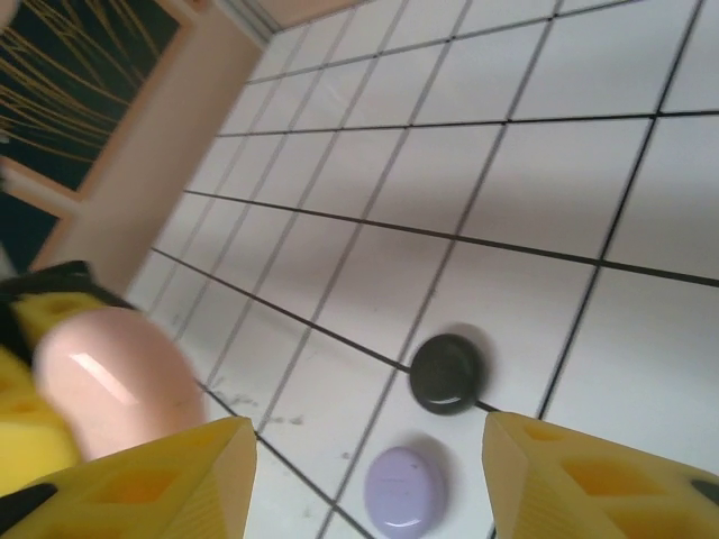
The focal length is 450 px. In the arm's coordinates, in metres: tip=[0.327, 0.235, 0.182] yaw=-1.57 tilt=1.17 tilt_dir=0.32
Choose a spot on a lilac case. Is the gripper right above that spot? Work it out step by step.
Lilac case: at (404, 490)
Where the gripper would land: (584, 512)
Error right in the picture ≈ -0.086 m
Error up in the picture ≈ 0.016 m
Picture right, in the arm's axes = (cos(yaw), sin(yaw)) = (cos(-1.57), sin(-1.57)) = (0.001, -1.000)
Picture up, in the arm's axes = (-sin(yaw), cos(yaw)) = (1.000, 0.001)
Move = error right * picture right + error up * picture up = -0.086 * (0.001, -1.000) + 0.016 * (1.000, 0.001) = (0.016, 0.086) m
Goal = tip + move = (0.327, 0.235) + (0.016, 0.086) = (0.343, 0.321) m
Distance to move = sqrt(0.016^2 + 0.086^2) = 0.087 m
Lined up (within 0.02 m)? 0.087 >= 0.02, so no
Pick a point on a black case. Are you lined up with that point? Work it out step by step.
Black case: at (448, 374)
Where the gripper would land: (584, 512)
Error right in the picture ≈ -0.050 m
Error up in the picture ≈ 0.073 m
Picture right, in the arm's axes = (cos(yaw), sin(yaw)) = (cos(-1.57), sin(-1.57)) = (0.001, -1.000)
Picture up, in the arm's axes = (-sin(yaw), cos(yaw)) = (1.000, 0.001)
Move = error right * picture right + error up * picture up = -0.050 * (0.001, -1.000) + 0.073 * (1.000, 0.001) = (0.073, 0.050) m
Goal = tip + move = (0.327, 0.235) + (0.073, 0.050) = (0.400, 0.285) m
Distance to move = sqrt(0.073^2 + 0.050^2) = 0.088 m
Lined up (within 0.02 m)? 0.088 >= 0.02, so no
